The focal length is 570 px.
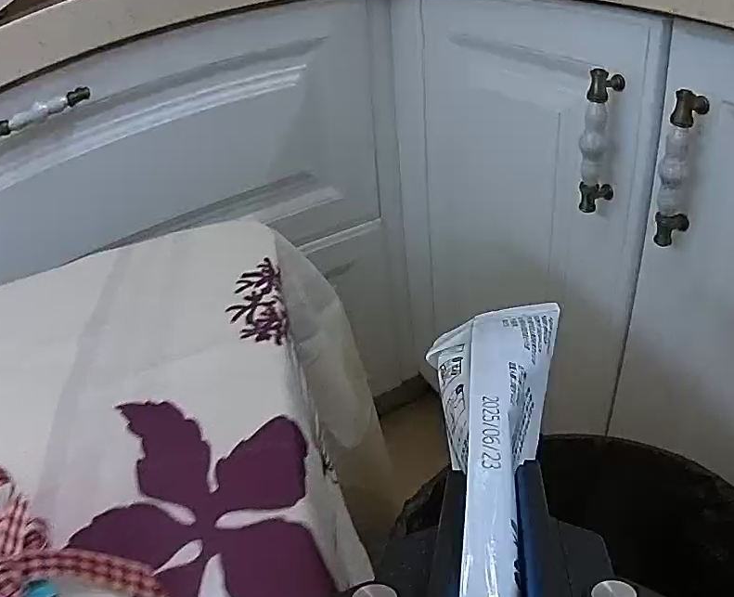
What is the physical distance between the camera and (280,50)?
613mm

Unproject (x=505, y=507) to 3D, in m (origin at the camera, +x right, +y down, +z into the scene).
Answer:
(0.024, 0.038, 0.095)

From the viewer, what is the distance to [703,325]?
1.264 feet

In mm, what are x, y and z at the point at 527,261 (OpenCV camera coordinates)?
(165, -40, 572)

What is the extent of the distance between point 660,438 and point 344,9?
1.924ft

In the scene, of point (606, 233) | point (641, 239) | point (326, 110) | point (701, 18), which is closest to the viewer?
point (701, 18)

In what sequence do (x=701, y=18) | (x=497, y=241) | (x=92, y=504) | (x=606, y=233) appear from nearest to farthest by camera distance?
(x=92, y=504), (x=701, y=18), (x=606, y=233), (x=497, y=241)

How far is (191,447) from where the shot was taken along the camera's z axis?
0.21 metres

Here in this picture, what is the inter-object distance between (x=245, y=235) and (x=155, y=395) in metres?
0.14

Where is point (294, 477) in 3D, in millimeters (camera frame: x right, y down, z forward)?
(-27, 61, 190)

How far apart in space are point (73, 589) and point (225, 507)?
6.5cm

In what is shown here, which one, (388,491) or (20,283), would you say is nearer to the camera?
(20,283)

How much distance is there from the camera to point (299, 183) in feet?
2.34

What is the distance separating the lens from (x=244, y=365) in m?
0.24

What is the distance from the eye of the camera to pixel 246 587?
154 millimetres

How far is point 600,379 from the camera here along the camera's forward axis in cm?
52.9

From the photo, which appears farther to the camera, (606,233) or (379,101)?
(379,101)

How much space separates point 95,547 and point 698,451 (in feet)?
1.54

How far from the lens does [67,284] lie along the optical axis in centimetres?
33.6

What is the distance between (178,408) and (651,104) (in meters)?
0.36

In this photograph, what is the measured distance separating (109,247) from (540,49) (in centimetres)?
50.5

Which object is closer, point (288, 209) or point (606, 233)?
point (606, 233)

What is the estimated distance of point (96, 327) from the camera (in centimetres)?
28.8
